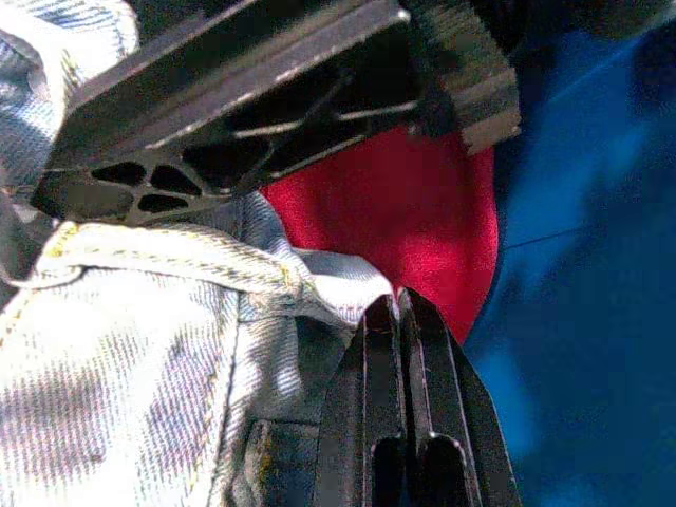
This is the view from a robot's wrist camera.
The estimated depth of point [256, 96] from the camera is 6 centimeters.
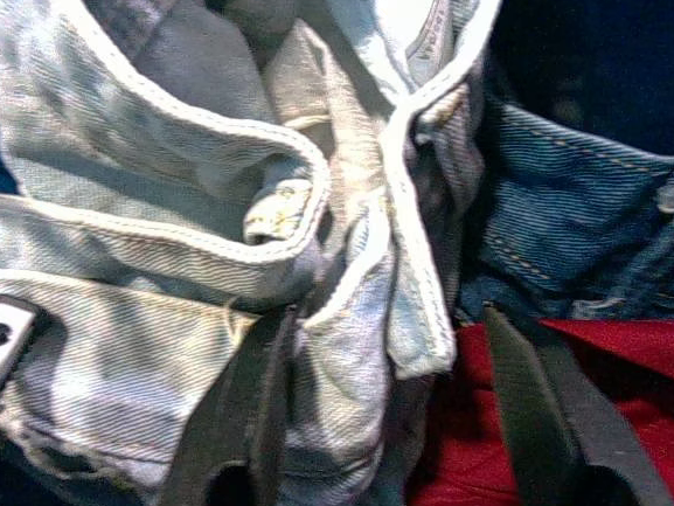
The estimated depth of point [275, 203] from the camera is 9 centimeters.
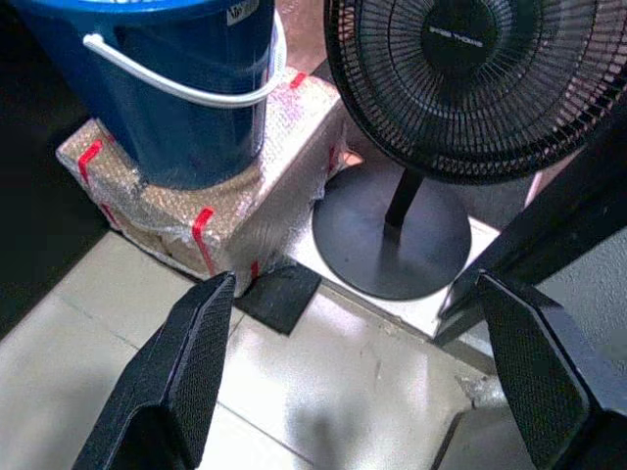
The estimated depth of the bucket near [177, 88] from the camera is 38 centimeters.
